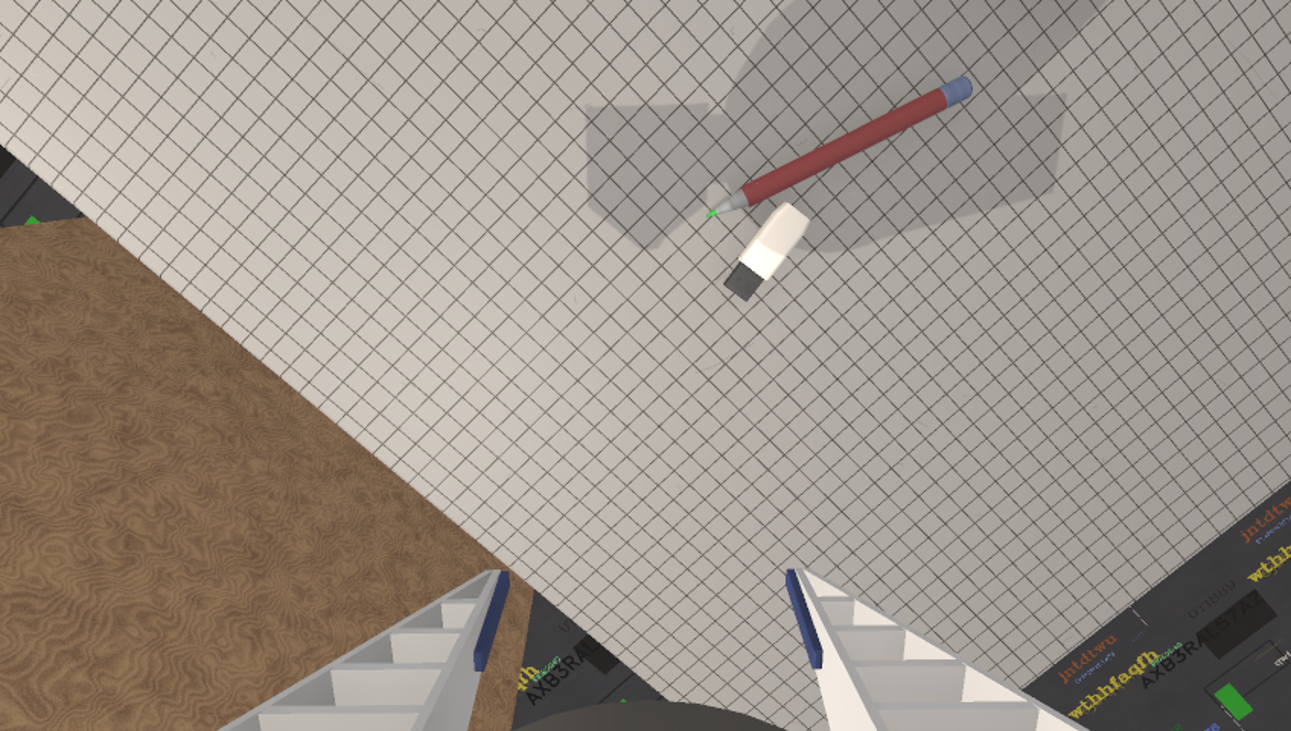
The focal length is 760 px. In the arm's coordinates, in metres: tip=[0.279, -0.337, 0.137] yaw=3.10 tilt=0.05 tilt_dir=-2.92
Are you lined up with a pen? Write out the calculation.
Pen: at (848, 145)
Going straight down, the gripper lands at: (629, 381)
Error right in the image ≈ 0.087 m
Error up in the image ≈ 0.098 m
Image right, in the arm's axes = (cos(yaw), sin(yaw)) = (cos(3.10), sin(3.10)) = (-0.999, 0.042)
Image up, in the arm's axes = (-sin(yaw), cos(yaw)) = (-0.042, -0.999)
Move = error right × image right + error up × image up = 0.087 × (-0.999, 0.042) + 0.098 × (-0.042, -0.999) = (-0.091, -0.094) m
New position = tip + move = (0.279, -0.337) + (-0.091, -0.094) = (0.188, -0.431) m
Length of the move = √((-0.091)² + (-0.094)²) = 0.131 m
Lined up (within 0.02 m)? 0.131 ≥ 0.02, so no
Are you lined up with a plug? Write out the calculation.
Plug: at (768, 250)
Going straight down, the gripper lands at: (629, 381)
Error right in the image ≈ 0.057 m
Error up in the image ≈ 0.056 m
Image right, in the arm's axes = (cos(yaw), sin(yaw)) = (cos(3.10), sin(3.10)) = (-0.999, 0.042)
Image up, in the arm's axes = (-sin(yaw), cos(yaw)) = (-0.042, -0.999)
Move = error right × image right + error up × image up = 0.057 × (-0.999, 0.042) + 0.056 × (-0.042, -0.999) = (-0.059, -0.054) m
New position = tip + move = (0.279, -0.337) + (-0.059, -0.054) = (0.220, -0.391) m
Length of the move = √((-0.059)² + (-0.054)²) = 0.080 m
Lined up (within 0.02 m)? 0.080 ≥ 0.02, so no
